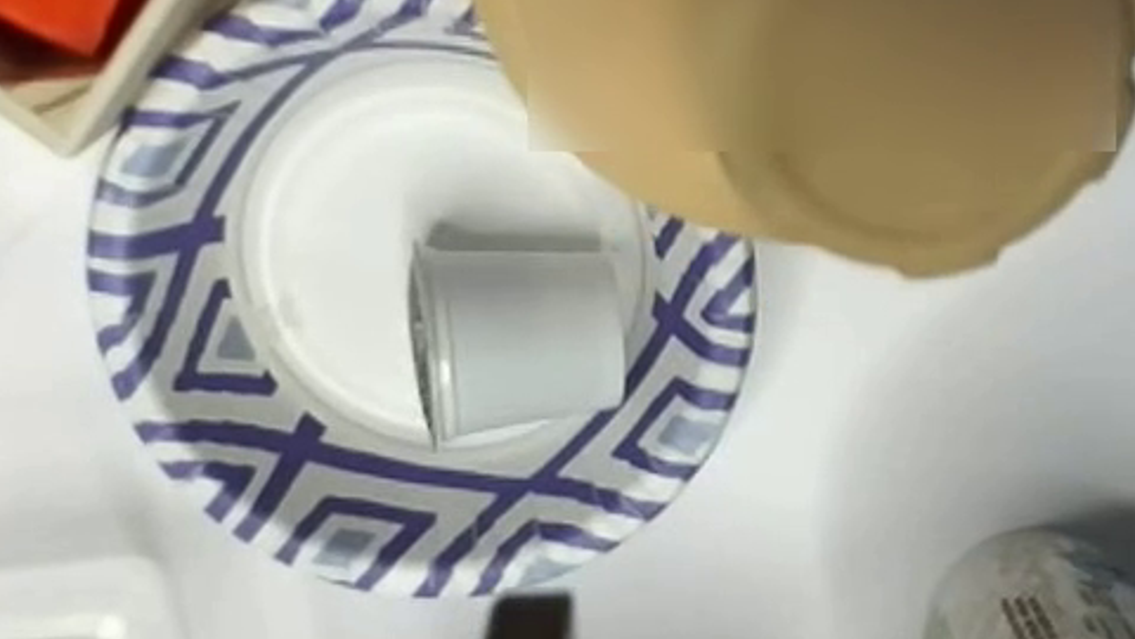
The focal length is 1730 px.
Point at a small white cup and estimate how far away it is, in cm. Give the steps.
Pixel: (533, 341)
Edges: (413, 335), (630, 323)
Span in pixels = √((630 - 413)² + (335 - 323)²) = 217 px
Physical span ≈ 4.9 cm
Depth = focal length · physical span / span in pixels = 1730 · 4.9 / 217 = 39.1 cm
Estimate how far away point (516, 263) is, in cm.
40.2
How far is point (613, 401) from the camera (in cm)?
41.1
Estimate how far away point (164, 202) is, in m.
0.395
